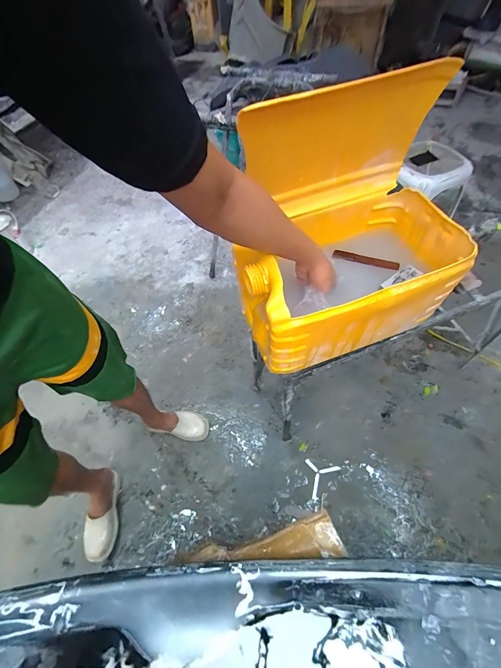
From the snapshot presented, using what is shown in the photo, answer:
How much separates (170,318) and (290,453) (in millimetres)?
864

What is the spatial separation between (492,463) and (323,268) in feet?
3.504

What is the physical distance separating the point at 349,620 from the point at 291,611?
0.188ft

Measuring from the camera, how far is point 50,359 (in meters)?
0.537

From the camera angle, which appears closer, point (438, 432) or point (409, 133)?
point (409, 133)

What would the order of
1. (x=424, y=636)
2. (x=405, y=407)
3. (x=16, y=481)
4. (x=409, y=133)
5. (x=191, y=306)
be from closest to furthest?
(x=424, y=636) < (x=409, y=133) < (x=16, y=481) < (x=405, y=407) < (x=191, y=306)

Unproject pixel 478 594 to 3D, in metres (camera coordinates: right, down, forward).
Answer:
(0.228, 0.261, 0.293)

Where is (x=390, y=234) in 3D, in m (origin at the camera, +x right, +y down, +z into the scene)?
(0.319, -0.226, 0.668)

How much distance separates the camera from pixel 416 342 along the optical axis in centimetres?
136.3

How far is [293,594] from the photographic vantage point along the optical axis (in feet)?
1.002

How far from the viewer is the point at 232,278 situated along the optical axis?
165.0 cm

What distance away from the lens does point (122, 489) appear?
1.104 meters

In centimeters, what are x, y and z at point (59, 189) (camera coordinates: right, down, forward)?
(-149.5, -113.1, 229.9)

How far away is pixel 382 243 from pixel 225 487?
95.1cm

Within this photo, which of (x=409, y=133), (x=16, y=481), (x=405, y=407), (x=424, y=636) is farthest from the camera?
(x=405, y=407)

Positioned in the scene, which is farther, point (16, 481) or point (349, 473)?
point (349, 473)

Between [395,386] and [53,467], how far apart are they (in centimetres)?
123.0

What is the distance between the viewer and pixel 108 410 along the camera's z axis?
4.177 ft

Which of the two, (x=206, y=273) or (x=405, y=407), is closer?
(x=405, y=407)

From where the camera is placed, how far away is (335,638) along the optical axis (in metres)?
0.278

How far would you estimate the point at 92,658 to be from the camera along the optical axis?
281 mm

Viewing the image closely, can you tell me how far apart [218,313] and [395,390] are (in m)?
0.896

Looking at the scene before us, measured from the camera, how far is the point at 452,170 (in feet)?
4.128
